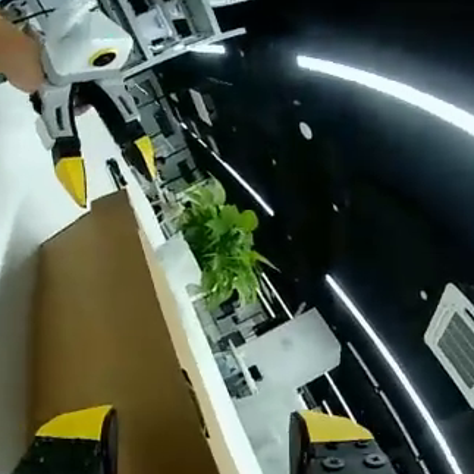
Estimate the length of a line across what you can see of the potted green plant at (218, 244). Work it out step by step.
Actual size ~ 17.9 cm
Opposite edges: (193, 253), (252, 233)
Apparent size = sqrt((252 - 193)**2 + (253 - 233)**2) = 62 px
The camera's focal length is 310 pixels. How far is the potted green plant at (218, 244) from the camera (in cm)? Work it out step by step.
Distance = focal length * actual size / apparent size = 310 * 17.9 / 62 = 89.5 cm
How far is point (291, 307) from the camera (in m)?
5.217
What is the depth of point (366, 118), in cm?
210.3
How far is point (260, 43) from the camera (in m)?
2.764
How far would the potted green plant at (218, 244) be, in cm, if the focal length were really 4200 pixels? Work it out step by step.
Distance = focal length * actual size / apparent size = 4200 * 17.9 / 62 = 1212.6 cm
